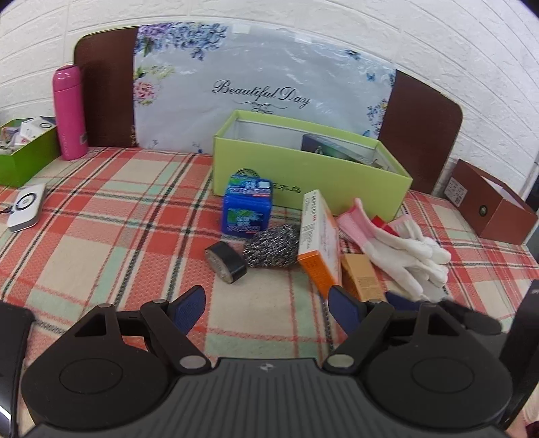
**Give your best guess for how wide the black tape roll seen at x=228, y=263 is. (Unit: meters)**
0.043 m

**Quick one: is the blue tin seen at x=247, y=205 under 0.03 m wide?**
no

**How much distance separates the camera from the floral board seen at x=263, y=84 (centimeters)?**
38.5 cm

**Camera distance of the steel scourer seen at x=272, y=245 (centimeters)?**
25.3 cm

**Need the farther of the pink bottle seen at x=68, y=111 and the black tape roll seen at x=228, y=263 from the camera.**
the pink bottle

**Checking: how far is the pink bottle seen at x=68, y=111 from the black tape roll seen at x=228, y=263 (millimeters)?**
437 mm

